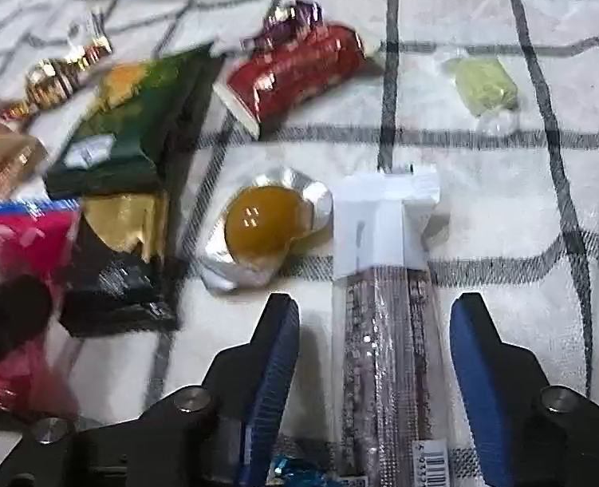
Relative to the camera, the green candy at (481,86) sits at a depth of 16.6 cm.
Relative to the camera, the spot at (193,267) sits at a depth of 15.5 cm.
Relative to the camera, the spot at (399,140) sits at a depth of 16.8 cm.
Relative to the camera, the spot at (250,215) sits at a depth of 14.4 cm.
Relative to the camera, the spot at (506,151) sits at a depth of 15.6 cm.
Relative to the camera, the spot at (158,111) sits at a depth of 16.6 cm.
